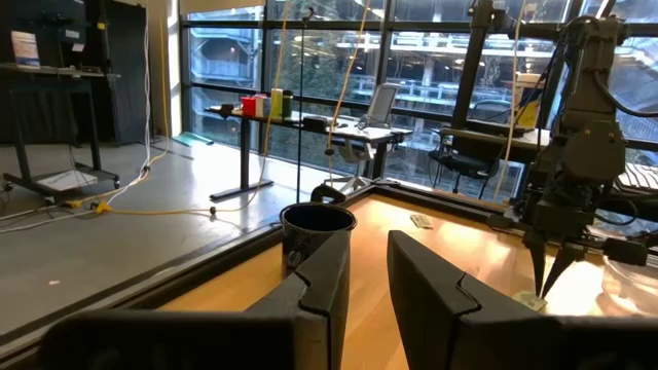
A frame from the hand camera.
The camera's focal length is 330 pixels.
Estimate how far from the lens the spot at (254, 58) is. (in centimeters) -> 369 centimeters or so.
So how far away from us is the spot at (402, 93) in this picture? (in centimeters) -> Depth: 317 centimeters.
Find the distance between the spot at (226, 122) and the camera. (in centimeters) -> 406 centimeters from the camera.
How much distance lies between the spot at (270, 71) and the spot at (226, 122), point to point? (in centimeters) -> The distance is about 89 centimeters.
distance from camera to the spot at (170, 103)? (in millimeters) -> Looks like 3990 millimeters.
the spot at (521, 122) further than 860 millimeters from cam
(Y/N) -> Y
